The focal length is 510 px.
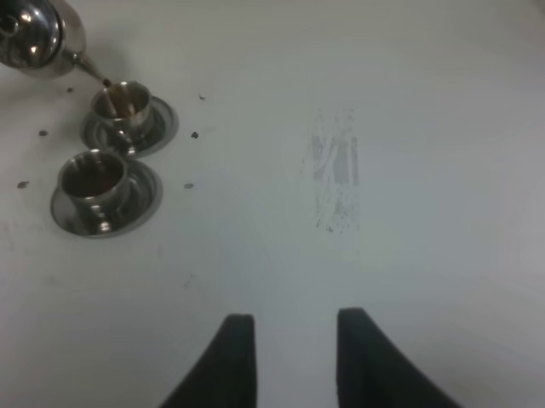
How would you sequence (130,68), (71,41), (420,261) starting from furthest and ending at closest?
(130,68) > (71,41) > (420,261)

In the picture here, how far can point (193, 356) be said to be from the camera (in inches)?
14.88

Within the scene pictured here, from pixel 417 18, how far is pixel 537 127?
223 mm

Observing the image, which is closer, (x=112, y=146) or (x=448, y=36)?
(x=112, y=146)

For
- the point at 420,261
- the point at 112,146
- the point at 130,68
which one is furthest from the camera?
the point at 130,68

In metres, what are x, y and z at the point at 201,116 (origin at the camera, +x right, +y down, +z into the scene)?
(-0.074, -0.098, 0.550)

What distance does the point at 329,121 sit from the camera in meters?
0.54

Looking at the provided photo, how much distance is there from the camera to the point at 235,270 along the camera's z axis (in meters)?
0.42

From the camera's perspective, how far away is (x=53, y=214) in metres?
0.46

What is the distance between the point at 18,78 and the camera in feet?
1.98

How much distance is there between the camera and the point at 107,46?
64.1 centimetres

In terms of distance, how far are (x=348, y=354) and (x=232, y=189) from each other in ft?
1.27

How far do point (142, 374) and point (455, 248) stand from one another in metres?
0.27

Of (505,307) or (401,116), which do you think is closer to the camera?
(505,307)

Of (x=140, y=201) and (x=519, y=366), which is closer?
(x=519, y=366)

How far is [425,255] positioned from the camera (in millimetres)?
425

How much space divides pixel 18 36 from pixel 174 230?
204mm

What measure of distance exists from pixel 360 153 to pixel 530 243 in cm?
16.9

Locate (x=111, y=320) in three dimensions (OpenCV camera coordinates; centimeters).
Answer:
(-12.3, 8.8, 40.0)

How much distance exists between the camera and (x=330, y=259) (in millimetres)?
426

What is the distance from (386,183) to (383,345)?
0.39 m

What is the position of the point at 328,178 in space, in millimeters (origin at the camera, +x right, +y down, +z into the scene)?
(54, -28, 485)

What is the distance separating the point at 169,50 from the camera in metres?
0.63
